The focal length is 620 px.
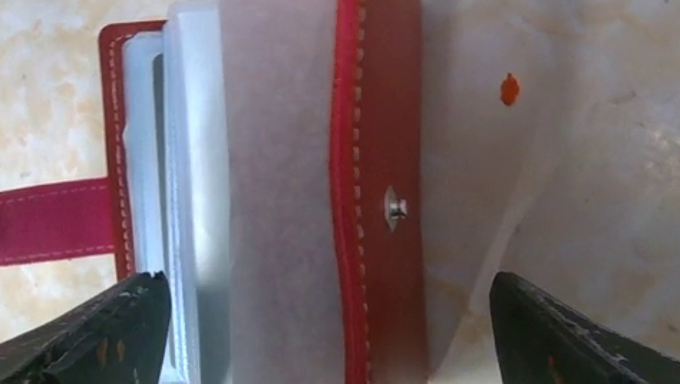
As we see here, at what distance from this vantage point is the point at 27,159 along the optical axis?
287 mm

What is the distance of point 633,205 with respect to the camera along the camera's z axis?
0.436 ft

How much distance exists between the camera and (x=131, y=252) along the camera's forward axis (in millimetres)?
162

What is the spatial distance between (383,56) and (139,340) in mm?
75

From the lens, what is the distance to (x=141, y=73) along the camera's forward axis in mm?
158

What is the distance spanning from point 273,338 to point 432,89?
7.7 cm

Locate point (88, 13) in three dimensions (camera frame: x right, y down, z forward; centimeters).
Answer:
(-10.1, -7.2, 24.9)

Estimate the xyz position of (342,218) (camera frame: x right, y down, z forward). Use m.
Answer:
(0.000, 0.004, 0.099)

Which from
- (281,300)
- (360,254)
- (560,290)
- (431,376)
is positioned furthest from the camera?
(431,376)

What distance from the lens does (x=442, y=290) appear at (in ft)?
0.533

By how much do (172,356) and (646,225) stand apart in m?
0.117

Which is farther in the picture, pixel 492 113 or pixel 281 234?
pixel 492 113

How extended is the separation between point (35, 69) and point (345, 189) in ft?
0.760

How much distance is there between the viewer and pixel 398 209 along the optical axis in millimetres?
129

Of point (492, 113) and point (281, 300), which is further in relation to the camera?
point (492, 113)

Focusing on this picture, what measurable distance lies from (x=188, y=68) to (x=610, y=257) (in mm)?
100

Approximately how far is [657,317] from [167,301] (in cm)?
11.0

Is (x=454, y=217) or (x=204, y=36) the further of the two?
(x=454, y=217)

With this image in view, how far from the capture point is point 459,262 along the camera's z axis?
15.9 centimetres

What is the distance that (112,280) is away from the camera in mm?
254

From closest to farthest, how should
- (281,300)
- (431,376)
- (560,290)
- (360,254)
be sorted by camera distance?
(360,254) → (281,300) → (560,290) → (431,376)

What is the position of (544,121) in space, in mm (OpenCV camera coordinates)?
(47, -16, 143)

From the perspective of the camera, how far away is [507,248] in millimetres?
151
